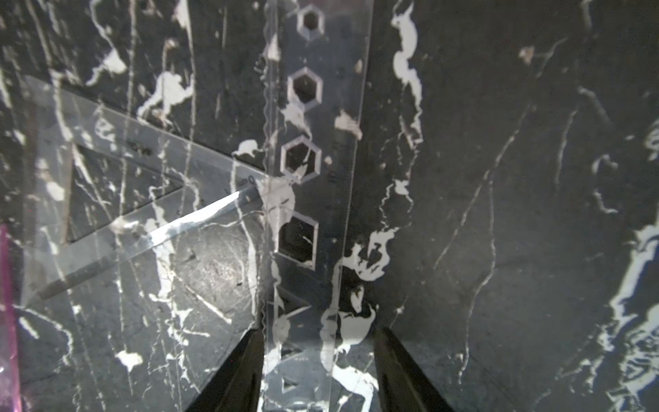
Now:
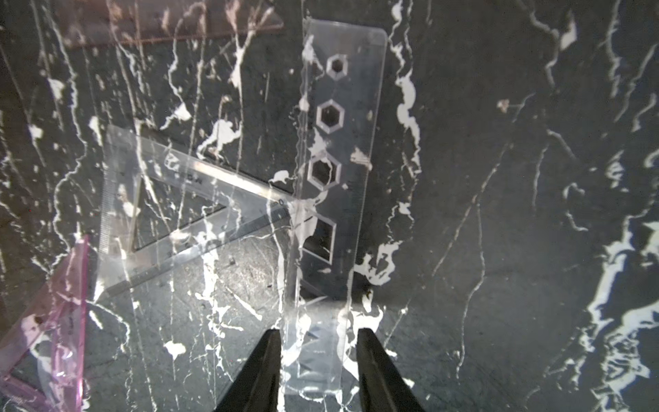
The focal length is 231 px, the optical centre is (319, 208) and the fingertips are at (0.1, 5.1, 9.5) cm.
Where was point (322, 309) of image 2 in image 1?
[303, 310]
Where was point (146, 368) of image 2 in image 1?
[96, 382]
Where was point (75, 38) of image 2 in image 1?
out of view
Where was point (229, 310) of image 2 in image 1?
[191, 313]
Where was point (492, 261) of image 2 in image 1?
[503, 250]
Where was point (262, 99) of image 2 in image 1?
[218, 44]
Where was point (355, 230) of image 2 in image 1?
[342, 215]
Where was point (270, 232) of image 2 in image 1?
[237, 219]
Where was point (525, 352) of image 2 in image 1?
[537, 353]
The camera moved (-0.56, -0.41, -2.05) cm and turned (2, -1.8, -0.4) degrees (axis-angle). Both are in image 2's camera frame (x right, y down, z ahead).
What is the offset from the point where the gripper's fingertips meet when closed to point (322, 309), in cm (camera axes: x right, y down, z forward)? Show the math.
Match in image 1: (303, 310)
Lens distortion: small
With the camera's turn undone = (303, 310) rotated by (-2, 1.8, 0.4) degrees = (309, 320)
Shift in x = 309 − 322 = -13 px
Pixels from centre = 309 − 319 = -10 px
Depth = (focal length × move right − pixels from centre × move ahead) ÷ shift = (231 × (-0.56) − (-10) × (-2.05)) ÷ (-13) = (-129.36 − 20.5) ÷ (-13) = -149.86 ÷ (-13) = 11.5 cm
Right of the camera ≈ 0.2 cm
Down from the camera ≈ 4.7 cm
From the fingertips = (right, down, depth) − fingertips = (0.2, 4.7, 11.5) − (0.1, 5.1, 9.5) = (0.1, -0.4, 2.0) cm
Between the fingers? no
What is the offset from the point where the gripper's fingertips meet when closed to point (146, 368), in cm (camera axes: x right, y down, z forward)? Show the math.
Match in image 1: (96, 382)
Lens distortion: small
With the camera's turn undone = (96, 382) rotated by (-2, 1.8, 0.4) degrees = (103, 388)
Shift in x = 103 − 146 = -43 px
Pixels from centre = 103 − 319 = -216 px
Depth = (focal length × move right − pixels from centre × move ahead) ÷ shift = (231 × (-0.56) − (-216) × (-2.05)) ÷ (-43) = (-129.36 − 442.8) ÷ (-43) = -572.16 ÷ (-43) = 13.3 cm
Right of the camera ≈ -10.0 cm
Down from the camera ≈ 8.6 cm
From the fingertips = (right, down, depth) − fingertips = (-10.0, 8.6, 13.3) − (0.1, 5.1, 9.5) = (-10.1, 3.5, 3.8) cm
Between the fingers? no
